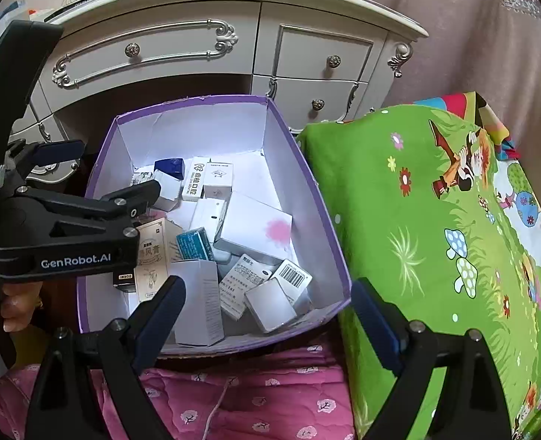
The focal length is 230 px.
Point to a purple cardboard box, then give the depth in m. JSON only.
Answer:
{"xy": [307, 209], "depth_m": 0.248}

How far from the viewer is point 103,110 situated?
1.407 ft

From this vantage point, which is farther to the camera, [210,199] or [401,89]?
[401,89]

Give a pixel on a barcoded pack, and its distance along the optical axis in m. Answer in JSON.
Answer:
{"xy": [293, 276], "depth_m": 0.252}

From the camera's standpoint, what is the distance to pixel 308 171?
23.5 centimetres

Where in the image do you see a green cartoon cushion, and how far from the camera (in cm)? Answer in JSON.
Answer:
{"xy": [433, 224], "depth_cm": 23.2}

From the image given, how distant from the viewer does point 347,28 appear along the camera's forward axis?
292 mm

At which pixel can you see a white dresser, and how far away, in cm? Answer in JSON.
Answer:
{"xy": [191, 57], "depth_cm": 31.4}

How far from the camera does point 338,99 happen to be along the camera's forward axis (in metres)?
0.45

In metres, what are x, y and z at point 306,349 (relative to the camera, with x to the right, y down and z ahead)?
(0.047, 0.167, 0.261)

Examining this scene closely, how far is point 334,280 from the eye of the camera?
0.20 meters

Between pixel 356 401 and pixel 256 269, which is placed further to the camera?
pixel 256 269

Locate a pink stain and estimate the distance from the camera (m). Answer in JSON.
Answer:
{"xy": [279, 231], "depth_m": 0.283}

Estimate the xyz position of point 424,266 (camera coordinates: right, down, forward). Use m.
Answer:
(0.165, 0.051, 0.202)

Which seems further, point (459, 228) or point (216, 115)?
point (216, 115)

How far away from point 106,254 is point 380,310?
0.395ft

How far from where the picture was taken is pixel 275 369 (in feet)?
0.71

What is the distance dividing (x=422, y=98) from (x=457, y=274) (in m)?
0.58

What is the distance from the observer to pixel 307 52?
0.33m

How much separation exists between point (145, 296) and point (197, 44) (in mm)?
395

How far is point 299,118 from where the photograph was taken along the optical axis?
0.47 metres

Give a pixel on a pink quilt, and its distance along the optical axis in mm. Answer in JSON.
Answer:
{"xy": [247, 410], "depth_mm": 160}

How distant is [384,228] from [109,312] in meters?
0.30
